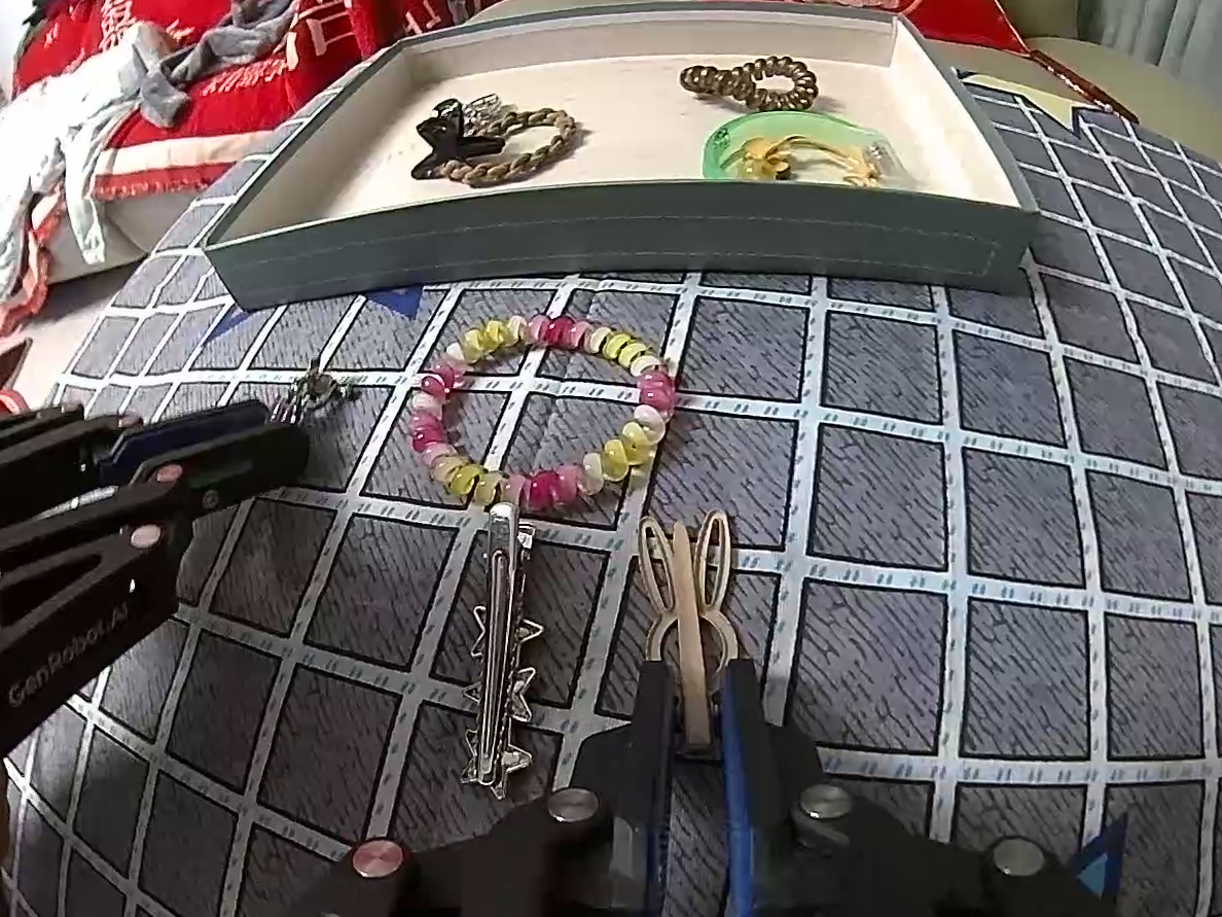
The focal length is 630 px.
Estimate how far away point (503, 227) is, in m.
0.17
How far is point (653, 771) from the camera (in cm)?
8.1
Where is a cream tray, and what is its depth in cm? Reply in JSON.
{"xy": [653, 217], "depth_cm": 16.9}
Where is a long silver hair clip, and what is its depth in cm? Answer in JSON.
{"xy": [504, 631], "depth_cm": 12.9}
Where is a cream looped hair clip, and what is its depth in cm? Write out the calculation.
Pixel: (687, 585)
Opposite edges: (649, 635), (734, 628)
Span in the image = √((734 − 649)² + (635 − 628)²) = 85 px
True span ≈ 1.8 cm
Depth = focal length × true span / span in the image = 630 × 1.8 / 85 = 13.3 cm
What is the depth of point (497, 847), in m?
0.07
